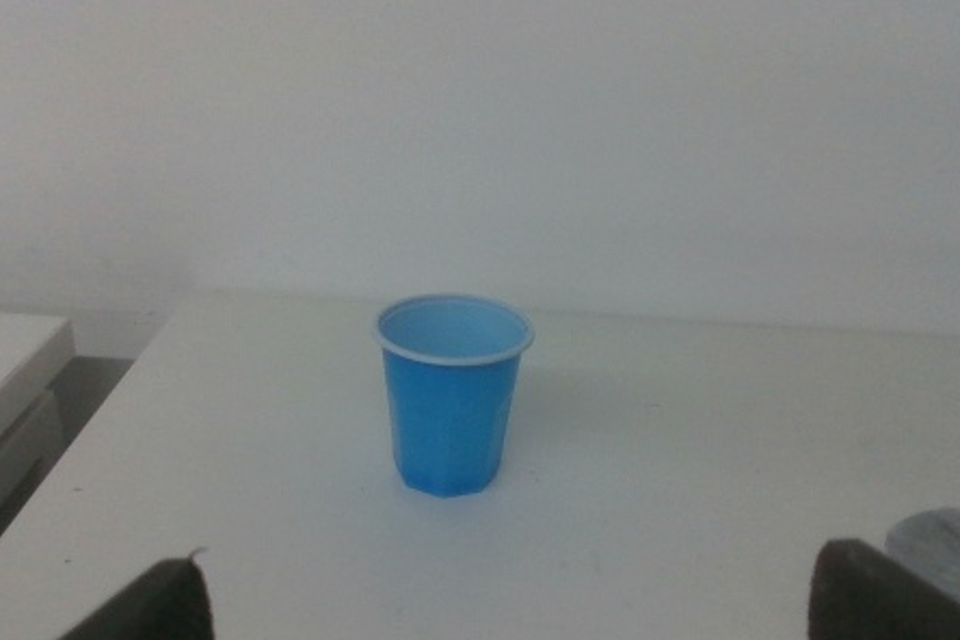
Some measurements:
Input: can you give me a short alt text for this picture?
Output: a blue cup stands on a white surface in front of a pale wall, with dark gripper tips at the bottom edge.
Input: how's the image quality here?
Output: it's a bit soft and grainy, with dull, dim lighting.
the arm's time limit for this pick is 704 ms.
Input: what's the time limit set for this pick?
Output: the time limit is 704 ms.
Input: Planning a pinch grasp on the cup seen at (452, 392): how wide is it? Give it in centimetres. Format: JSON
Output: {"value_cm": 5.6}
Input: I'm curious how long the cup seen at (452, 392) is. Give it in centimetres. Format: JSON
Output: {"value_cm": 9.5}
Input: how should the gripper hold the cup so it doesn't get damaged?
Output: gently, without squeezing hard
